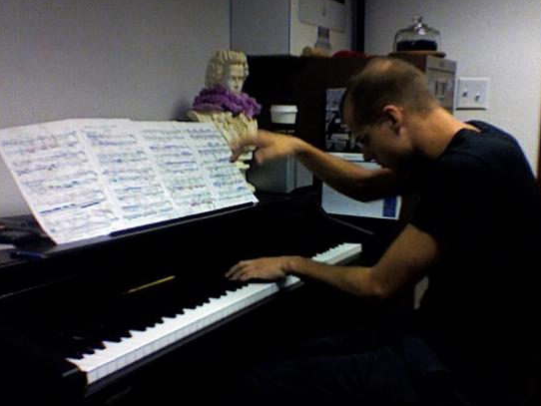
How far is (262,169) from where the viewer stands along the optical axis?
6.43ft

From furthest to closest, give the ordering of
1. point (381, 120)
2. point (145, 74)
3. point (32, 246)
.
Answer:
point (145, 74) > point (381, 120) > point (32, 246)

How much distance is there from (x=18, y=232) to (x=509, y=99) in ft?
6.25

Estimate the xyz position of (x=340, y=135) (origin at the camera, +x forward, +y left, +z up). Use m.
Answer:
(2.16, -0.25, 0.24)

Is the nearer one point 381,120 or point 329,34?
point 381,120

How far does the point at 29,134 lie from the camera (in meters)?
1.23

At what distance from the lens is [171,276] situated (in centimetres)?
140

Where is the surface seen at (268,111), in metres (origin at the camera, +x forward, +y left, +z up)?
(2.24, 0.01, 0.34)

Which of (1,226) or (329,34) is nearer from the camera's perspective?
(1,226)

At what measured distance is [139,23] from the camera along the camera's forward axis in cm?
187

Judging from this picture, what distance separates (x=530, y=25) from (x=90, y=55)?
64.0 inches

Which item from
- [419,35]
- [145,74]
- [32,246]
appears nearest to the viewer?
[32,246]

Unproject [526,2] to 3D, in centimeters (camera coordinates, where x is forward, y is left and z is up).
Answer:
(231, -97, 76)

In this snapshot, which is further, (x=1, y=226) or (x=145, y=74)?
(x=145, y=74)

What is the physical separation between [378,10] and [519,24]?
23.2 inches

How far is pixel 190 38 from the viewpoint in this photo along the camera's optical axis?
6.78 feet

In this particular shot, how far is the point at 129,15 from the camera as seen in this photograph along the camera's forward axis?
1.83 m

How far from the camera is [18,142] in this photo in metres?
1.20

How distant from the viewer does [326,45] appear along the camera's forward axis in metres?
2.39

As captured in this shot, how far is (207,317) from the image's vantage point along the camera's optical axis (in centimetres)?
127

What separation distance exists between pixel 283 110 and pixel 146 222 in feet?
2.87

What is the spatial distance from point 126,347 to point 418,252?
0.62 m

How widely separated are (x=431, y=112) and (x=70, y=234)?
829mm
